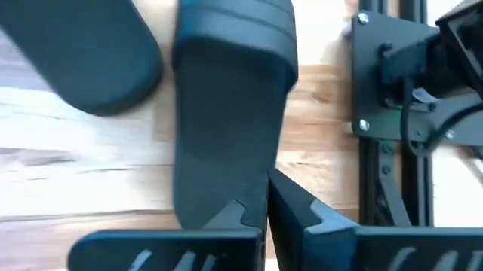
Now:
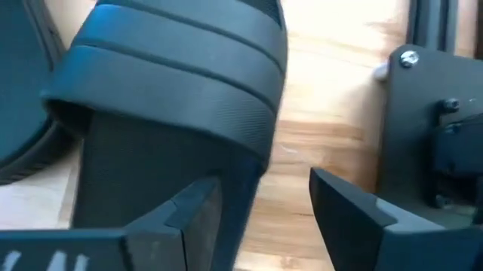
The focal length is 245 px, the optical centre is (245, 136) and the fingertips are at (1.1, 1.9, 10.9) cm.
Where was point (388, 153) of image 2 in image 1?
[357, 77]
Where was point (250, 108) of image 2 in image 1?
[283, 39]
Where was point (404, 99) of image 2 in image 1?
[362, 44]
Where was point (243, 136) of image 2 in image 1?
[283, 54]
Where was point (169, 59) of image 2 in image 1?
[237, 12]
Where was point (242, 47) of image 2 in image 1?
[271, 6]
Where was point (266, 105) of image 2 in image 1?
[290, 39]
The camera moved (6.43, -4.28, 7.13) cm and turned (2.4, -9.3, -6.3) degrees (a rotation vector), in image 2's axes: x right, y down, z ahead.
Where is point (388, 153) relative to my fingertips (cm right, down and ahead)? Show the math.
Same point in image 1: (357, 77)
Lens distortion: small
With the camera's turn undone = (357, 77) rotated by (-2.4, 9.3, 6.3) degrees = (414, 99)
Parallax in y = 99 - 153 = -54 px
Pixels from centre = 99 - 136 = -37 px
Depth = (focal length * move down - pixels from centre * move ahead) / parallax = (245 * (-4.28) - (-37) * 7.13) / (-54) = (-1048.6 - (-263.81)) / (-54) = -784.79 / (-54) = 14.5 cm
Right of the camera = (x - centre x) * depth / focal length = (388 - 245) * 14.5 / 245 = 8.5 cm
Down from the camera = (y - centre y) * depth / focal length = (153 - 136) * 14.5 / 245 = 1.0 cm
Offset = (right, down, depth) - fingertips = (8.5, 1.0, 14.5) - (1.1, 1.9, 10.9) = (7.4, -0.9, 3.6) cm
If I closed now, would that point be between the fingertips? no
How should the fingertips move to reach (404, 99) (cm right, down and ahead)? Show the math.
Same point in image 1: (362, 44)
Lens distortion: small
With the camera's turn undone = (362, 44) rotated by (-2.4, 9.3, 6.3) degrees = (423, 64)
Parallax in y = 64 - 99 = -35 px
Pixels from centre = 64 - 136 = -72 px
Depth = (focal length * move down - pixels from centre * move ahead) / parallax = (245 * (-4.28) - (-72) * 7.13) / (-35) = (-1048.6 - (-513.36)) / (-35) = -535.24 / (-35) = 15.3 cm
Right of the camera = (x - centre x) * depth / focal length = (404 - 245) * 15.3 / 245 = 9.9 cm
Down from the camera = (y - centre y) * depth / focal length = (99 - 136) * 15.3 / 245 = -2.3 cm
Offset = (right, down, depth) - fingertips = (9.9, -2.3, 15.3) - (1.1, 1.9, 10.9) = (8.8, -4.2, 4.4) cm
If I closed now, would that point be between the fingertips? no
